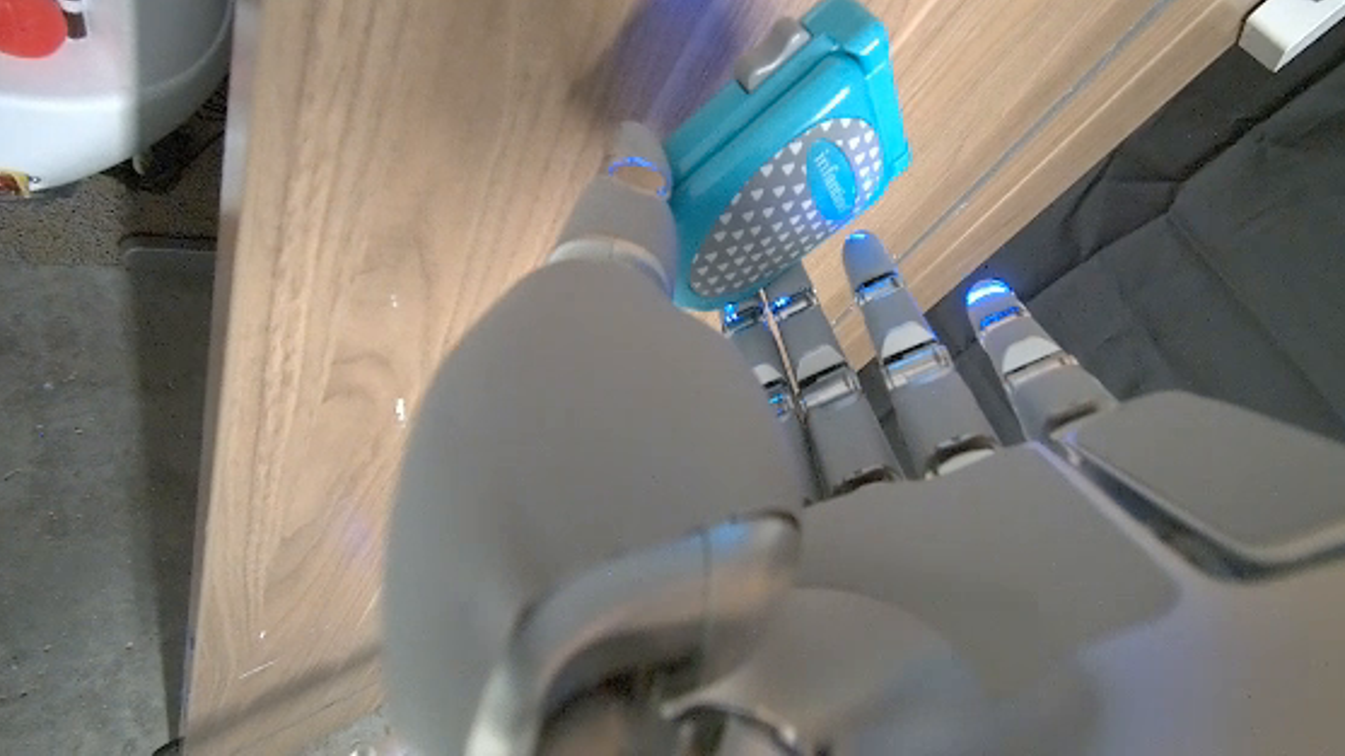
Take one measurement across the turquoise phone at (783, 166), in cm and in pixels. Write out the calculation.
Actual span ≈ 4.3 cm
Edge pixels: (713, 98), (845, 225)
Span in pixels = √((845 − 713)² + (225 − 98)²) = 183 px
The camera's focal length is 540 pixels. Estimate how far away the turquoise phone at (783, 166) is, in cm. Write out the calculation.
Depth = focal length × actual span ÷ span in pixels = 540 × 4.3 ÷ 183 = 12.7 cm
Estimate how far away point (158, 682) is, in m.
0.729
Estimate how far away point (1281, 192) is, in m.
0.606
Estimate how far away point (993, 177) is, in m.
0.463
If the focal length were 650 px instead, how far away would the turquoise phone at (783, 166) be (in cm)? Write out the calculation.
Depth = focal length × actual span ÷ span in pixels = 650 × 4.3 ÷ 183 = 15.3 cm
